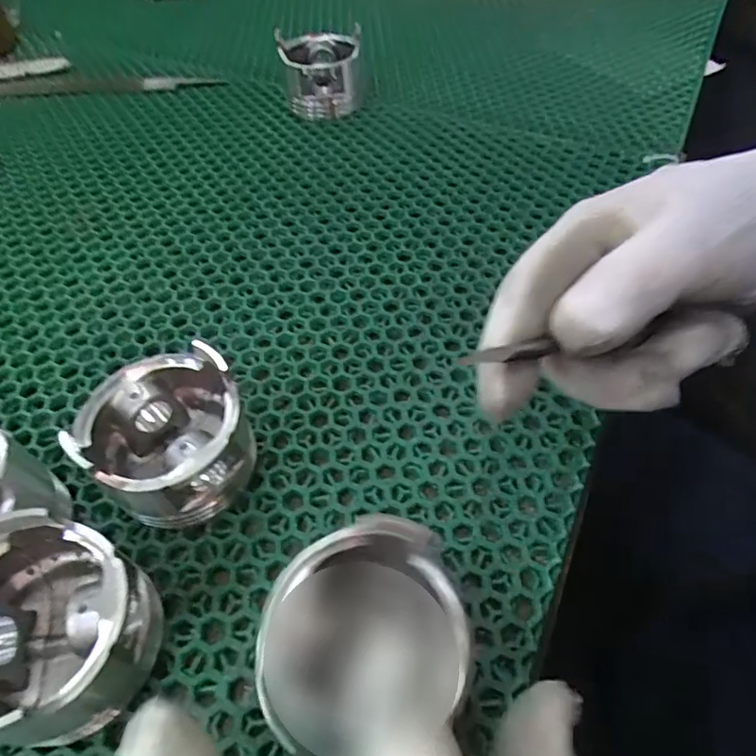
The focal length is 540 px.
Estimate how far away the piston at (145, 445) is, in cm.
23.4
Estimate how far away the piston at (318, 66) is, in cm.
43.5
